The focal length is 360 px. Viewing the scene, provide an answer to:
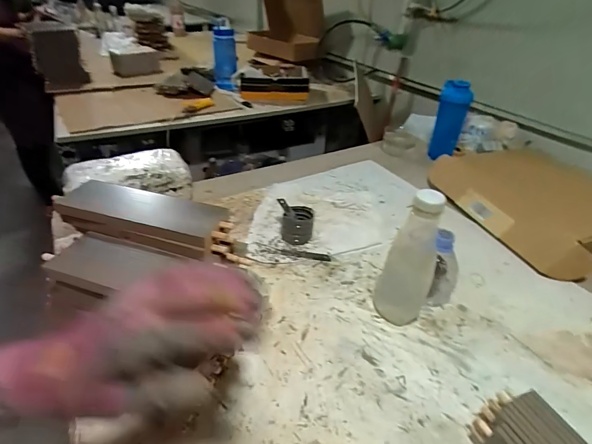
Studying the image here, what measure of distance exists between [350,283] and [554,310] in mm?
349

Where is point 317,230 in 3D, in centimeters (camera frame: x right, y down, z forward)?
(4.7, 1.8, 76.1)

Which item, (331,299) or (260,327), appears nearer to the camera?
(260,327)

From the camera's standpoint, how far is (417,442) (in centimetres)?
43.6

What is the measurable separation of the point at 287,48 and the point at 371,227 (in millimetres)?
1582

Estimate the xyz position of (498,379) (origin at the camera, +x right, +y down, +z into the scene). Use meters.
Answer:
(0.286, 0.223, 0.504)

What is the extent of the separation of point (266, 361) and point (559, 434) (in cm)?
35.5

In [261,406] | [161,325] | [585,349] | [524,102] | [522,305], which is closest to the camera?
[161,325]

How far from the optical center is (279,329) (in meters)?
0.56

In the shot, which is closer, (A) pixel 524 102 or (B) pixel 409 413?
(B) pixel 409 413

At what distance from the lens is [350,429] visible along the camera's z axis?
44.5 centimetres

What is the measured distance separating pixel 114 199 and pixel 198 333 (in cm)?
32.5

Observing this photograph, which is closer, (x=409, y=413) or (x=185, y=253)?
(x=185, y=253)

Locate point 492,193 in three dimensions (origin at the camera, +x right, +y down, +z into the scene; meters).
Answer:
(0.469, -0.068, 0.852)

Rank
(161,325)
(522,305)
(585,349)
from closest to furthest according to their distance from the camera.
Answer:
(161,325) < (585,349) < (522,305)

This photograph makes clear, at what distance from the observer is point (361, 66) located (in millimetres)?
1646

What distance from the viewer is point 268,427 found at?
440 mm

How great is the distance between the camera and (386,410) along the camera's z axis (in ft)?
1.53

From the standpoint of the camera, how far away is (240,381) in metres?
0.49

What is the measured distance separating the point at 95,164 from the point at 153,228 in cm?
49.2

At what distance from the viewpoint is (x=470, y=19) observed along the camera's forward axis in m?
1.16

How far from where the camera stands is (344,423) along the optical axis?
1.474ft

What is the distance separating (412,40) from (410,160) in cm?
56.0
